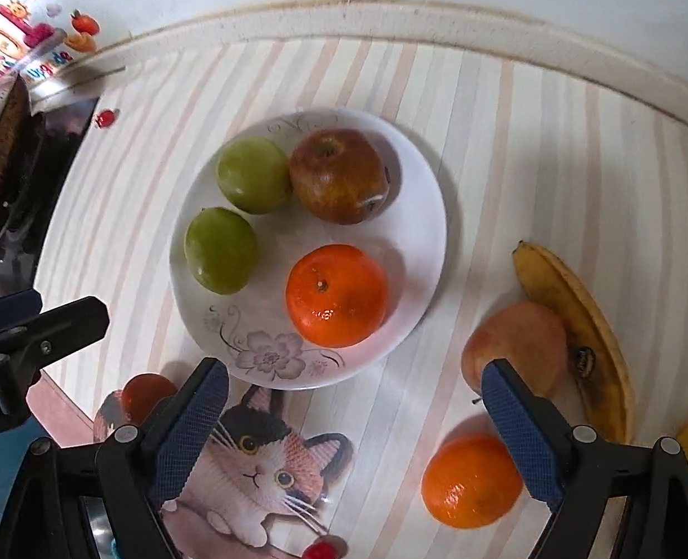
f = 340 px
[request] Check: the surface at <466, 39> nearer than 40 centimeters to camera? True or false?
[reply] True
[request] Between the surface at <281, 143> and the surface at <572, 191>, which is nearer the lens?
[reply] surface at <572, 191>
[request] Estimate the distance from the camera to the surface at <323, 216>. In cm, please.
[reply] 21.5
